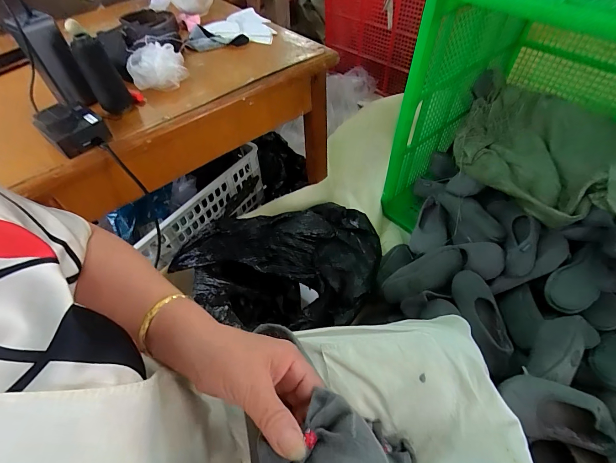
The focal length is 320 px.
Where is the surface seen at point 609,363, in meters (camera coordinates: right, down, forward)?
(0.658, 0.288, 0.699)

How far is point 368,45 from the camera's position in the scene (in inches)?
57.92

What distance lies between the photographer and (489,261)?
810 millimetres

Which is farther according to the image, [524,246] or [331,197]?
[331,197]

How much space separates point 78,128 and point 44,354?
40.1cm

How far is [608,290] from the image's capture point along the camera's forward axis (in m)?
0.804

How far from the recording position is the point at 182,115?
20.83 inches

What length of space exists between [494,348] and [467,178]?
0.495 metres

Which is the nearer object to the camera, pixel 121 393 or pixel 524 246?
pixel 121 393

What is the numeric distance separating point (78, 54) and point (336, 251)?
0.622m

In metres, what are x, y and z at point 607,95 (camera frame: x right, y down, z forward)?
(0.876, -0.397, 0.935)

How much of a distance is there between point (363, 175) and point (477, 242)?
0.561 m

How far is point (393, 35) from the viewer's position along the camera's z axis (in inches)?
52.90

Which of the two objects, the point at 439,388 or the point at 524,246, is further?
the point at 524,246

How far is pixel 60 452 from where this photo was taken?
0.158 meters

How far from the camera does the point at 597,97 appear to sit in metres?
0.950

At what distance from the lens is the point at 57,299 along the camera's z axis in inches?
7.43

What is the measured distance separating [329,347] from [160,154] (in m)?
0.418

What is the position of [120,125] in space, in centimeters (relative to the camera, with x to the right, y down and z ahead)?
(-29.2, -16.5, 49.9)

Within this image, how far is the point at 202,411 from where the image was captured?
11.58 inches

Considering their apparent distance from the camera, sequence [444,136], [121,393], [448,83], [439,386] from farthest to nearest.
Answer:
[444,136] → [448,83] → [439,386] → [121,393]

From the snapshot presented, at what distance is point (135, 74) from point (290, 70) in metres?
0.270

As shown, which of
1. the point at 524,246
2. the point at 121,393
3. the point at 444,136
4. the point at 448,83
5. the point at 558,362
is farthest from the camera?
the point at 444,136
